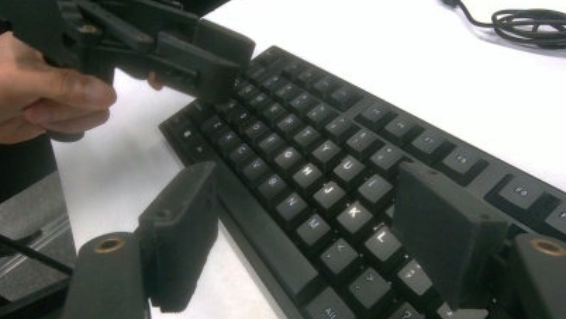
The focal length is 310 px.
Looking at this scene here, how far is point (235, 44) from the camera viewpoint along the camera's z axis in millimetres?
211

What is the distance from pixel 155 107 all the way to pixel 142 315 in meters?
0.29

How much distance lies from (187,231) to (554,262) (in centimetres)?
7.6

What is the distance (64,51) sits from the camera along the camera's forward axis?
144 mm

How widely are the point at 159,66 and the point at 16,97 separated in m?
0.11

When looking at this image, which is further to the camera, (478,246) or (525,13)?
(525,13)

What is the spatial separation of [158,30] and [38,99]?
0.294ft

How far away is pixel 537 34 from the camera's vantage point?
0.706ft

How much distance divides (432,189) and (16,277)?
4.626 ft

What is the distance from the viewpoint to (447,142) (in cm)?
16.5

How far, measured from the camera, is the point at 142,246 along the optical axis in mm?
68

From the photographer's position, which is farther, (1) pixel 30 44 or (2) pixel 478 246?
(1) pixel 30 44

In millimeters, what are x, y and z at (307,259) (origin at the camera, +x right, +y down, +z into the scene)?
(12, 49, 150)

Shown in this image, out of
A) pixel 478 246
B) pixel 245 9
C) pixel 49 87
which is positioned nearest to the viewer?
pixel 478 246

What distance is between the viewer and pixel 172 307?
71mm

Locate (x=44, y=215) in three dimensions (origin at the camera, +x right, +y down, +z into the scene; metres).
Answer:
(-0.948, 0.224, 1.190)

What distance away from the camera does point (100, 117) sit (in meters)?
0.23

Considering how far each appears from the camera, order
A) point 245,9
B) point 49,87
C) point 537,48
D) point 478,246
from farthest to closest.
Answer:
point 245,9 → point 537,48 → point 49,87 → point 478,246

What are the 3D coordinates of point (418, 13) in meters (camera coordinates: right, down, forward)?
(0.128, -0.138, 0.289)

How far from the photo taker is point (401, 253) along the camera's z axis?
13.7 centimetres

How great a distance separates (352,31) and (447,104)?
0.13 metres

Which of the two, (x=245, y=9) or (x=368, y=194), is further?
(x=245, y=9)

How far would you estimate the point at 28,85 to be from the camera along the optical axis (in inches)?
7.19
